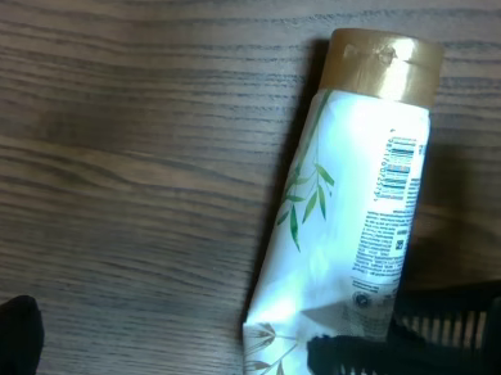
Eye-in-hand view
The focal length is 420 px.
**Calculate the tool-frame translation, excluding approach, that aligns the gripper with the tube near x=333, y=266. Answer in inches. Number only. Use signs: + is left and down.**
-1.3, 1.7

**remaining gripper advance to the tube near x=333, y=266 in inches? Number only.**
2.9

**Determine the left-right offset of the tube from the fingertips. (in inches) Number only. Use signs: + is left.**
-1.3

